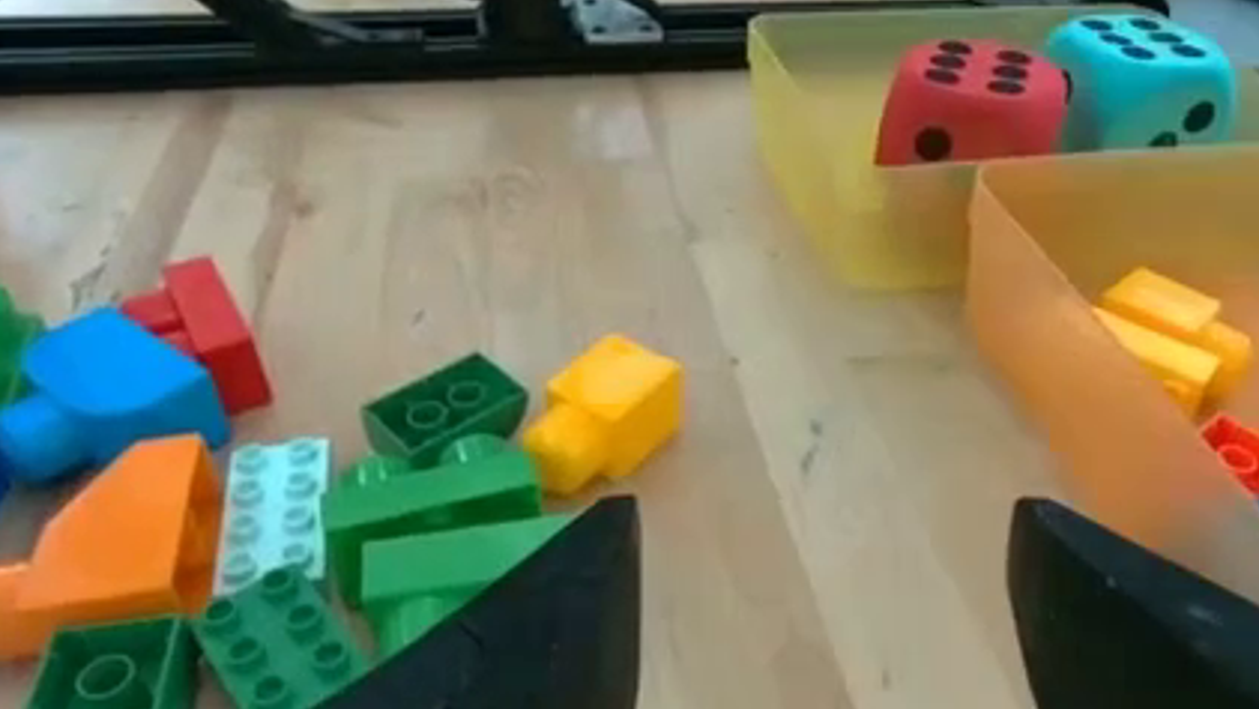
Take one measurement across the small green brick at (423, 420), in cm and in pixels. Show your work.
True size: about 5.4 cm
Opposite edges: (369, 441), (520, 383)
Apparent size = sqrt((520 - 369)^2 + (441 - 383)^2) = 162 px
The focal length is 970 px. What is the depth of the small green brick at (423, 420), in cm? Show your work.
Depth = focal length * true size / apparent size = 970 * 5.4 / 162 = 32.3 cm
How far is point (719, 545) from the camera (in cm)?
32.1
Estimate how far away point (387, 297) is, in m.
0.417
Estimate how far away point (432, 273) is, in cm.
43.3
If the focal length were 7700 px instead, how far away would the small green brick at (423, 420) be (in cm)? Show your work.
Depth = focal length * true size / apparent size = 7700 * 5.4 / 162 = 256.7 cm
